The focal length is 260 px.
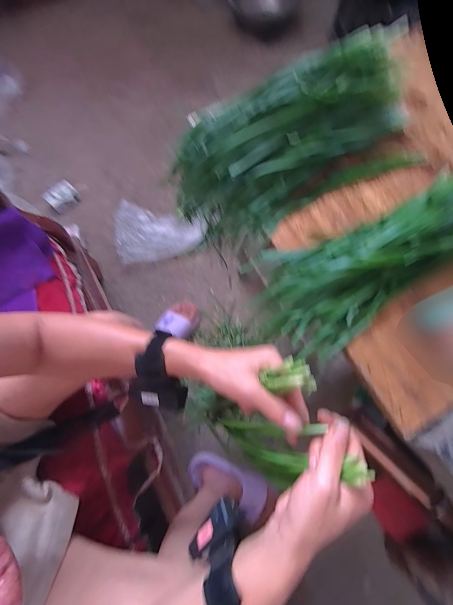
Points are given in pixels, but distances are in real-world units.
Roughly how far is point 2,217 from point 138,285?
46.5cm

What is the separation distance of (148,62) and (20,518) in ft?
5.935

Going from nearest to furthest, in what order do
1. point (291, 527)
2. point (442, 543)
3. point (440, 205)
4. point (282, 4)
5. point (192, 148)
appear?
point (291, 527), point (440, 205), point (192, 148), point (442, 543), point (282, 4)

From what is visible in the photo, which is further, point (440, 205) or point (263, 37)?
point (263, 37)

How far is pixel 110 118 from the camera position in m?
1.195

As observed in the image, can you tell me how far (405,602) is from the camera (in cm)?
64.2

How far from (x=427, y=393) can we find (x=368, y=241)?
0.203 meters

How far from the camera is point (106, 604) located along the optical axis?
31.6 centimetres

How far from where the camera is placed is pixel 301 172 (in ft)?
1.242

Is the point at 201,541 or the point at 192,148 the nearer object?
the point at 201,541

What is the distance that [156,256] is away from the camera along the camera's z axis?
94.3cm

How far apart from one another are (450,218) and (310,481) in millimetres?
360

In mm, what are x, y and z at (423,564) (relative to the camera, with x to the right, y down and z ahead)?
(478, 634, 630)

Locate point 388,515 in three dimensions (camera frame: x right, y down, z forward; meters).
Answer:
(0.474, 0.623, 0.762)

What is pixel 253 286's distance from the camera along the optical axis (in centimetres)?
90.9

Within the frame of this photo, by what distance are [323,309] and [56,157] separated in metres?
1.351

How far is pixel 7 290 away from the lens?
0.533 m

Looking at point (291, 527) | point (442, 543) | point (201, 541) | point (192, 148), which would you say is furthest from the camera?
point (442, 543)

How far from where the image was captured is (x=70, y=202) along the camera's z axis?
102.0cm

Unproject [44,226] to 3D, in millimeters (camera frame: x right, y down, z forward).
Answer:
(-480, -201, 686)

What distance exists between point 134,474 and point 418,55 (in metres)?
0.981

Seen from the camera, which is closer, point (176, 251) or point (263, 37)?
point (176, 251)

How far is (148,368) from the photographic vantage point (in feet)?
1.016
